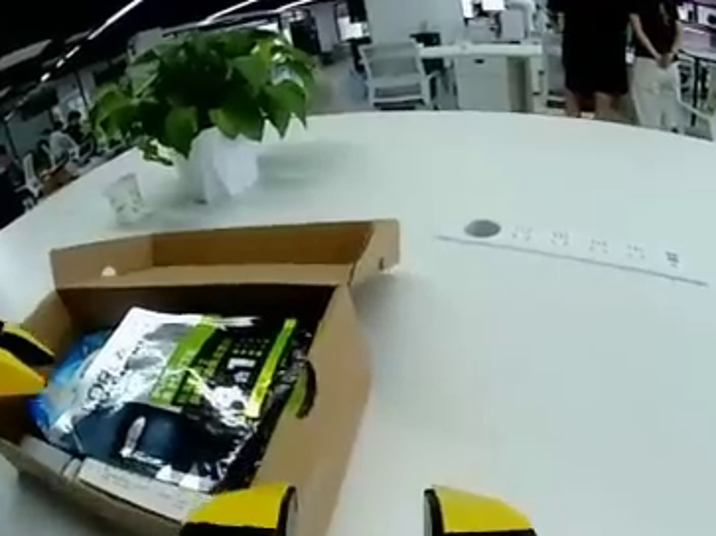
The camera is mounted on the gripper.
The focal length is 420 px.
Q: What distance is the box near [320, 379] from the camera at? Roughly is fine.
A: 19 centimetres or so.
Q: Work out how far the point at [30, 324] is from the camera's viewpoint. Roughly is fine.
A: 28 centimetres from the camera.
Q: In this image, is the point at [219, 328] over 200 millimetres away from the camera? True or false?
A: True.
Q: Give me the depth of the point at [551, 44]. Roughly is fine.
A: It's roughly 234 centimetres from the lens.
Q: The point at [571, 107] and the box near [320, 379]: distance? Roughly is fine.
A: 283 centimetres or so.
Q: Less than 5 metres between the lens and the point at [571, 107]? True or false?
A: True.
